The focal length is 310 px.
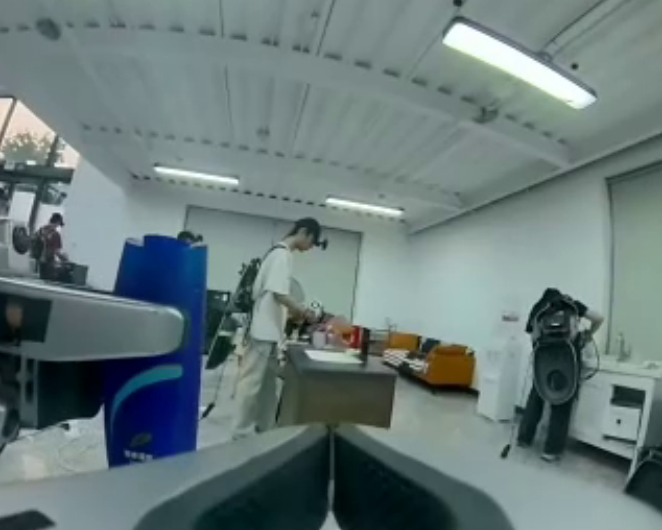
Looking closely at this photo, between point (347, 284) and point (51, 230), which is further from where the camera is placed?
point (347, 284)

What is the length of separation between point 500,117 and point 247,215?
414.3 cm

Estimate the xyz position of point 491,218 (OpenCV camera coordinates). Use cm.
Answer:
(233.7, -68.4, 427.1)

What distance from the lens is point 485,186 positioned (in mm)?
4180

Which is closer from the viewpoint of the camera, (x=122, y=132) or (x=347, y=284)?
(x=122, y=132)

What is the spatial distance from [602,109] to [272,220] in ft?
15.81

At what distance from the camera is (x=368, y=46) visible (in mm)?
2101

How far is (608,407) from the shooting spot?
1.84m

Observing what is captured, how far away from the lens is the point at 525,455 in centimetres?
214.2

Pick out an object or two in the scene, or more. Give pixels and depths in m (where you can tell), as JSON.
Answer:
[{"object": "upright blue bottle", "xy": [161, 389]}, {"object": "white shirt", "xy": [272, 322], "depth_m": 2.054}, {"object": "desk", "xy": [339, 389], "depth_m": 1.452}]

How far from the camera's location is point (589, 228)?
275.4 cm

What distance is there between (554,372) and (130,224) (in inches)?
242.39

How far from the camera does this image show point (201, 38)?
6.708ft

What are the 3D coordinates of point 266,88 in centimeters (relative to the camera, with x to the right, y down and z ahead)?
(-61.0, -166.7, 271.7)

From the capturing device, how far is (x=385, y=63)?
225.0 centimetres

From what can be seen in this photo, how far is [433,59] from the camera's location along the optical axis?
2118 millimetres

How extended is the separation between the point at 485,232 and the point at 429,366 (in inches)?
83.14

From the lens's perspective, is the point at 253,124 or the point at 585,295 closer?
the point at 585,295
